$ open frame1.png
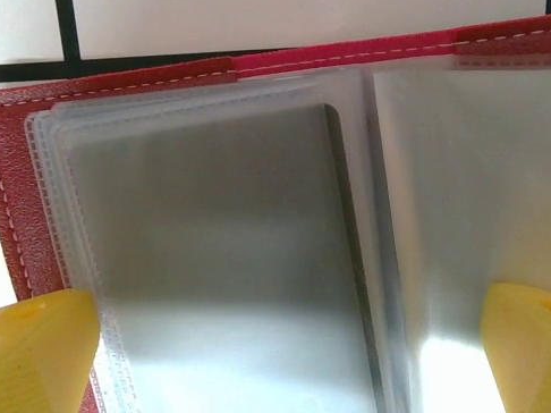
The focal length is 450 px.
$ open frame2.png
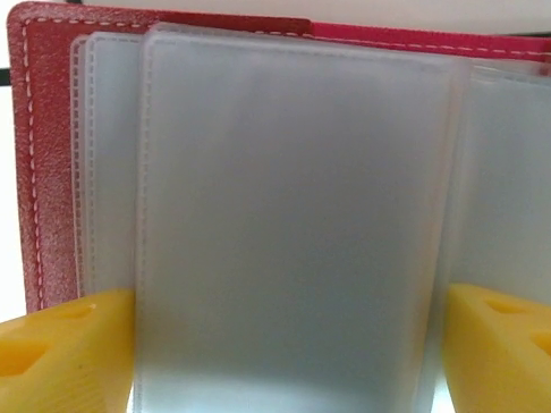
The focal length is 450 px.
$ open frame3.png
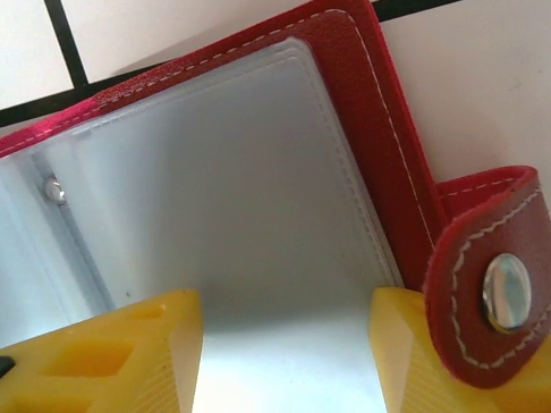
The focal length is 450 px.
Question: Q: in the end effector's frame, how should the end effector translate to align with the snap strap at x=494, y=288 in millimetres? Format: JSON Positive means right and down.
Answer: {"right_mm": 25, "down_mm": -32}

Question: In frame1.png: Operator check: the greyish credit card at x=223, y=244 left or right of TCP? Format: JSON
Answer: {"value": "left"}

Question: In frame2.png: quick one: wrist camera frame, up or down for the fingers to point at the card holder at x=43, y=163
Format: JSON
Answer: {"value": "up"}

